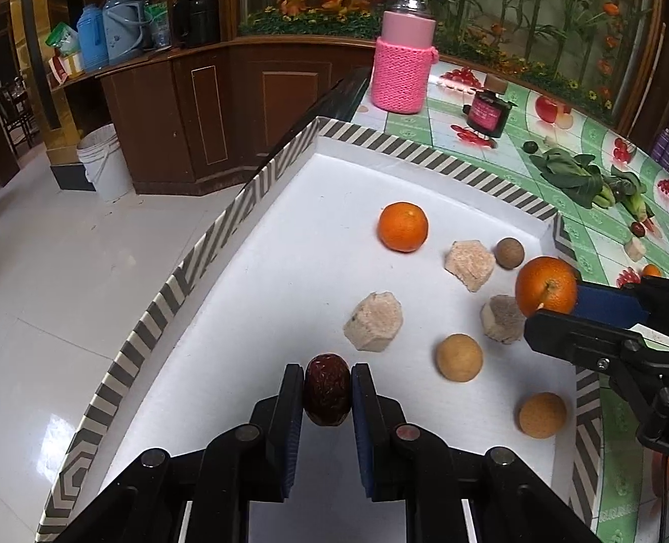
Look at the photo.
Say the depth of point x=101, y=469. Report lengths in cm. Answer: about 8.6 cm
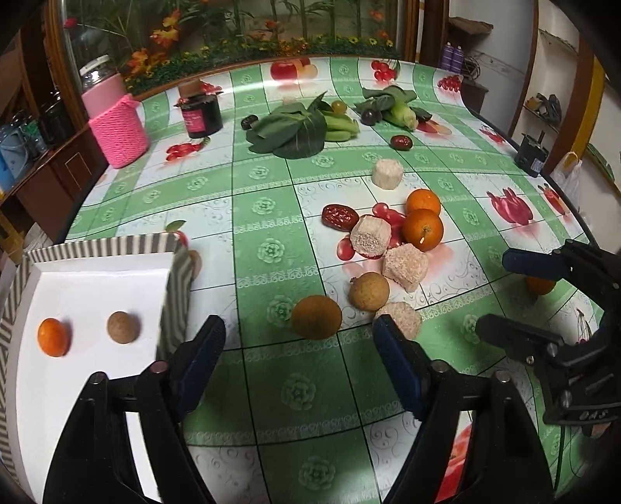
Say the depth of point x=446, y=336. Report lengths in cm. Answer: about 12.9 cm
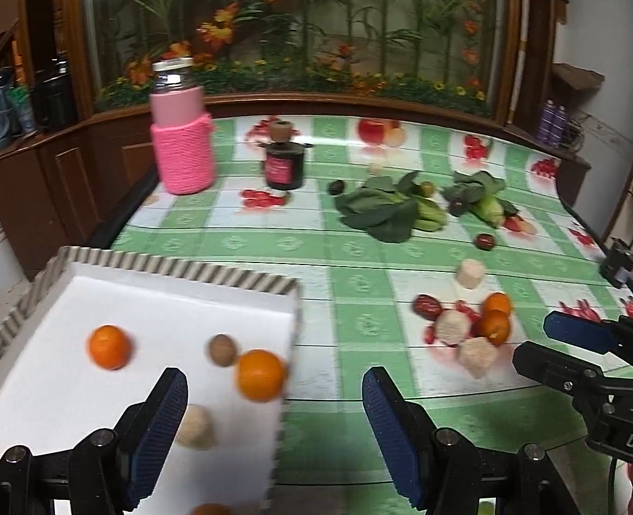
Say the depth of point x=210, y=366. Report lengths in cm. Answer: about 20.7 cm
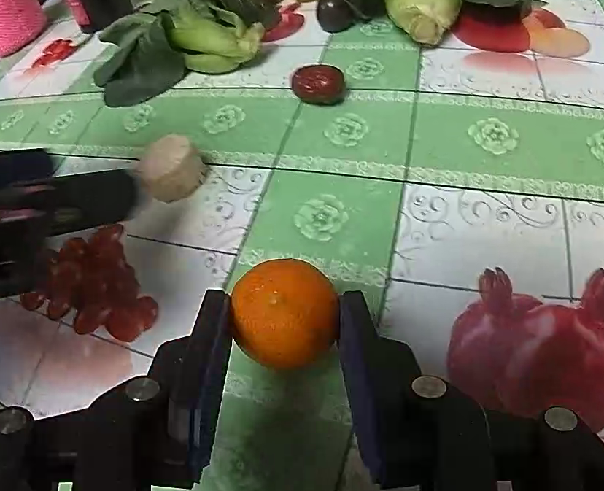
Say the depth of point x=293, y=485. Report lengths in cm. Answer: about 12.2 cm
